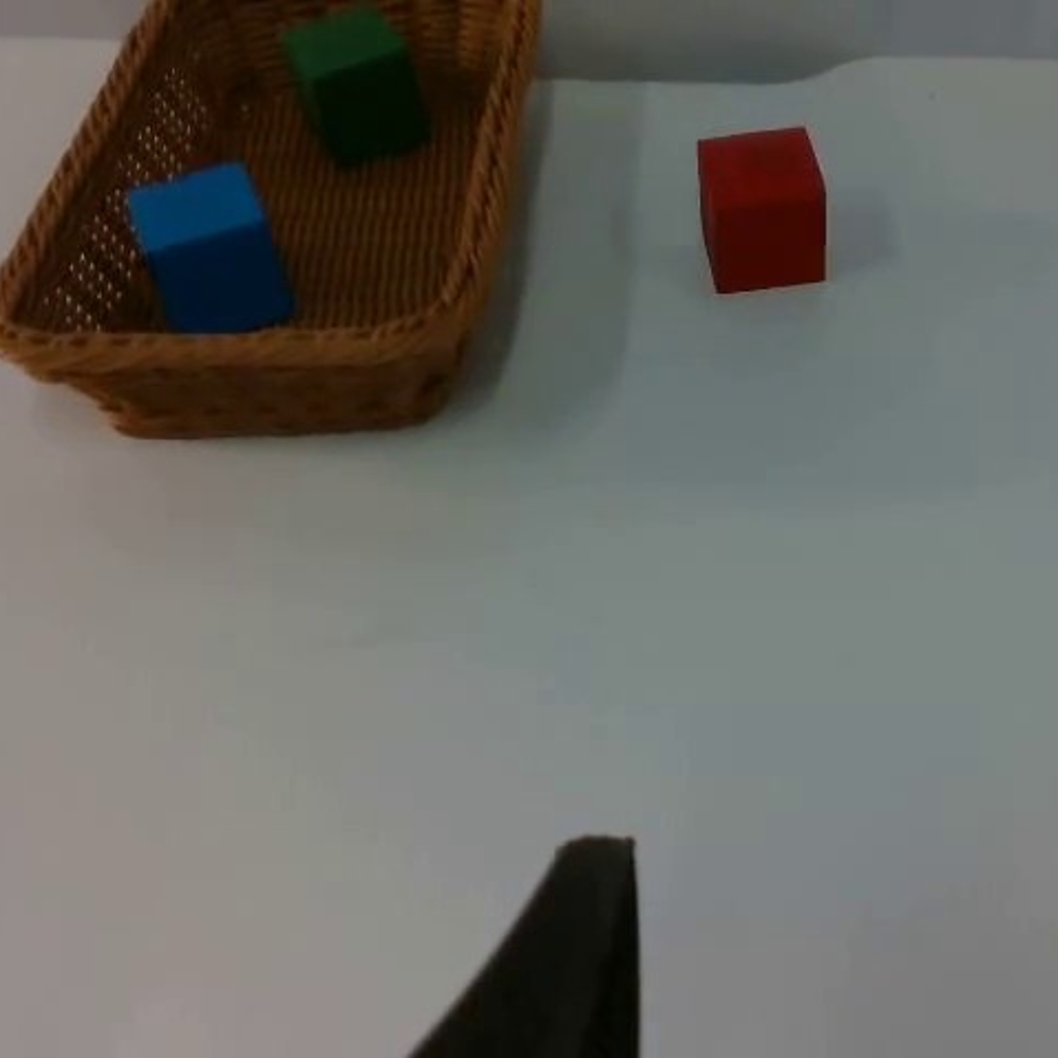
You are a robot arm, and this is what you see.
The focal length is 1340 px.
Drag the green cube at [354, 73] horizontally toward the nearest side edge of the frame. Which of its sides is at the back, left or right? Right
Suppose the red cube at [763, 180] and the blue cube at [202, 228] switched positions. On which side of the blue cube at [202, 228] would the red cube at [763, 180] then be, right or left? Left
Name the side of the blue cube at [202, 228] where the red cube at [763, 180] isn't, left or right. Left
